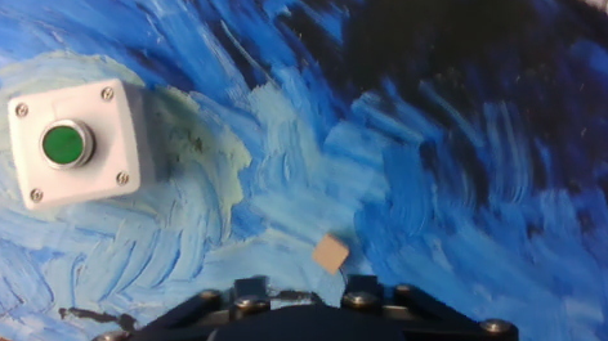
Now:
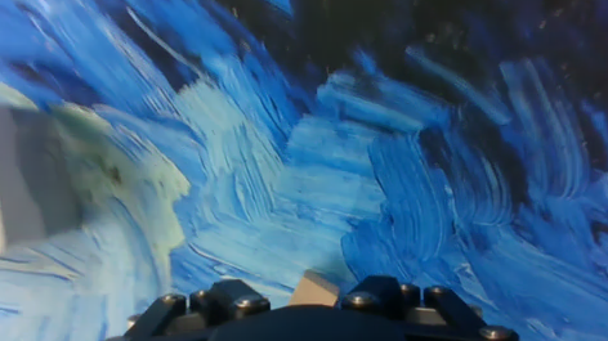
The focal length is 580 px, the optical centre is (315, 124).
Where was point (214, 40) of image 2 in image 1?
[282, 54]
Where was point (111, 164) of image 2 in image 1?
[196, 136]
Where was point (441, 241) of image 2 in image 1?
[423, 223]
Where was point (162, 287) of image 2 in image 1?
[224, 231]
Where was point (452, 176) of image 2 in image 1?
[438, 179]
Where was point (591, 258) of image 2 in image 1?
[524, 248]
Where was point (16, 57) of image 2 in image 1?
[133, 45]
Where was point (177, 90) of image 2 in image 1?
[251, 88]
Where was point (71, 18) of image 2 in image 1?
[178, 21]
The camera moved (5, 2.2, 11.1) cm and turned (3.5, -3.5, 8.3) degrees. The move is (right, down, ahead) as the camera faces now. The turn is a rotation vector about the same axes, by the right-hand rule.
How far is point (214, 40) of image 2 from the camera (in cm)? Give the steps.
Match in image 1: (282, 54)
Lens distortion: small
Corrected for the turn = (282, 54) rotated by (-3.5, 3.5, -8.3) degrees = (310, 93)
Shift in x = 310 - 214 = 96 px
Pixels from centre = 310 - 315 = -5 px
Depth = (focal length * move right - pixels from centre * move ahead) / shift = (580 * 5 - (-5) * 11.1) / 96 = (2900 - (-55.5)) / 96 = 2955.5 / 96 = 30.8 cm
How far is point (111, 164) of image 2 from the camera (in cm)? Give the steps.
Match in image 1: (196, 136)
Lens distortion: small
Corrected for the turn = (196, 136) rotated by (-3.5, 3.5, -8.3) degrees = (238, 186)
Shift in x = 238 - 111 = 127 px
Pixels from centre = 238 - 315 = -77 px
Depth = (focal length * move right - pixels from centre * move ahead) / shift = (580 * 5 - (-77) * 11.1) / 127 = (2900 - (-854.7)) / 127 = 3754.7 / 127 = 29.6 cm
